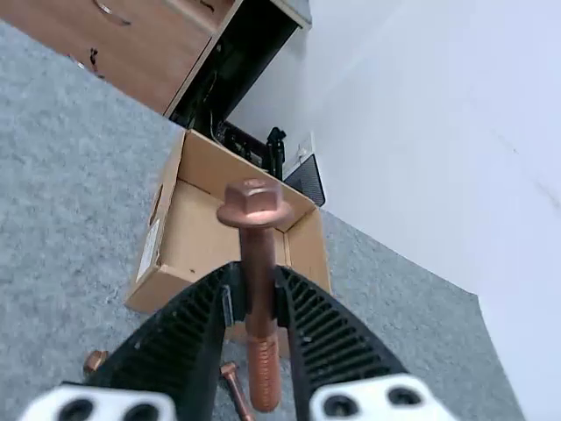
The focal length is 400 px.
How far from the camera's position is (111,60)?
3.220ft

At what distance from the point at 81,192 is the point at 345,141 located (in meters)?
0.920

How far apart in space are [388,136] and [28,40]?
2.710ft

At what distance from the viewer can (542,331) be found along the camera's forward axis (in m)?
0.634

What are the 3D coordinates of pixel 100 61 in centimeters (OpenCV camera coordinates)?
(-41.3, -35.1, 98.0)

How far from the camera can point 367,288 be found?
55.3 cm

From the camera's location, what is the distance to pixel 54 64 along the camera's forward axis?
0.508 meters

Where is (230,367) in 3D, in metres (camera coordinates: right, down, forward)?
(-0.034, 0.143, 0.351)

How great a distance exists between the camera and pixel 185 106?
55.80 inches

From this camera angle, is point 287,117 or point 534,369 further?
point 287,117

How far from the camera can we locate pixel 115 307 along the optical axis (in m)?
0.337

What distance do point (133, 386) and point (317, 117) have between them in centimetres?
134.7

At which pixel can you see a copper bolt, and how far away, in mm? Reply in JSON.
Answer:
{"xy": [252, 203], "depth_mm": 117}

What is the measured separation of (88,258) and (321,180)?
94.3cm

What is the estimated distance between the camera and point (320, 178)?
124.1cm

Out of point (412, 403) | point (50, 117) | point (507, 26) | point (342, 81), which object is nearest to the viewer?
point (412, 403)

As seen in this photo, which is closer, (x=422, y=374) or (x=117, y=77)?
(x=422, y=374)

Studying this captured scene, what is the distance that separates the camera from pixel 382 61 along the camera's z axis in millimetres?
1162
